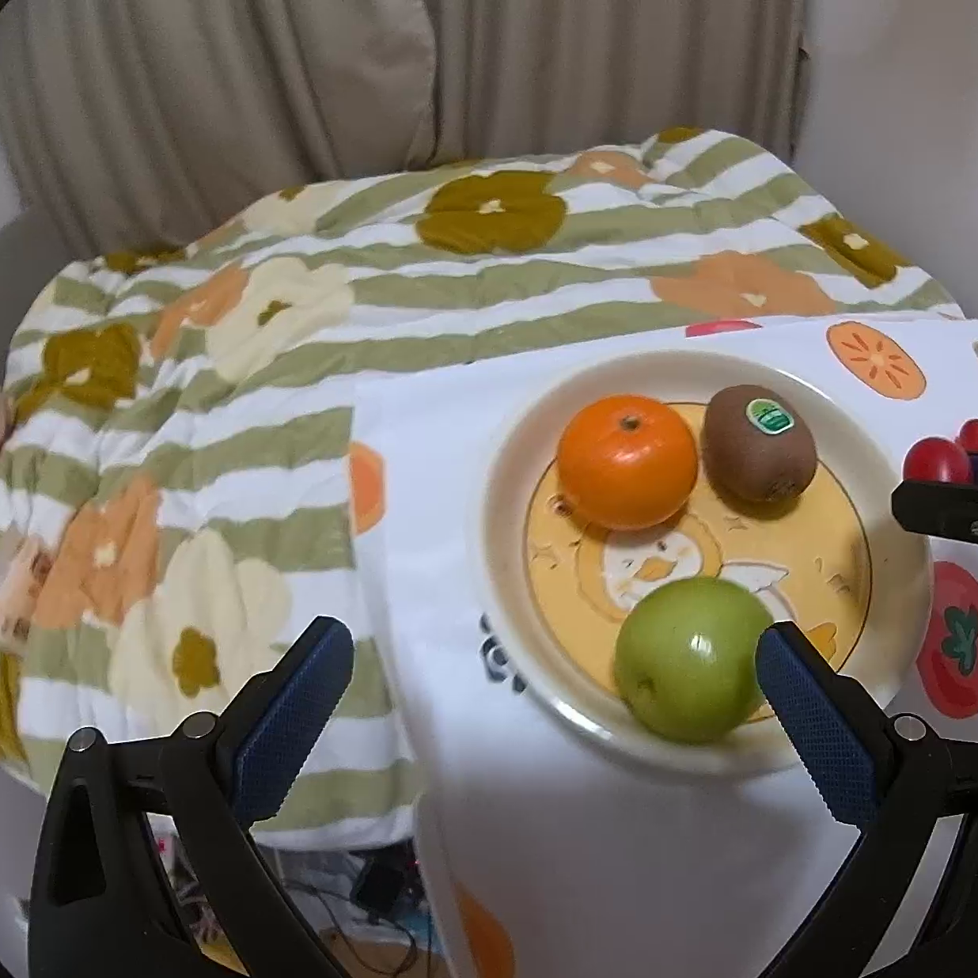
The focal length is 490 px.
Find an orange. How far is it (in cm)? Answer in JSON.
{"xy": [627, 462], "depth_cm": 17.8}
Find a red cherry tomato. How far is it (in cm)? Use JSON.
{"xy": [935, 459], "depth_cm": 13.6}
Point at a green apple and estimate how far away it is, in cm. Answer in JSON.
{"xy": [684, 672], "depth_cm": 12.9}
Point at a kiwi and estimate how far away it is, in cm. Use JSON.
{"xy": [759, 452], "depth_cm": 18.9}
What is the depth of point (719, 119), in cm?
103.7
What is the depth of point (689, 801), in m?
0.145
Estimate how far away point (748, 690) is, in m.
0.128
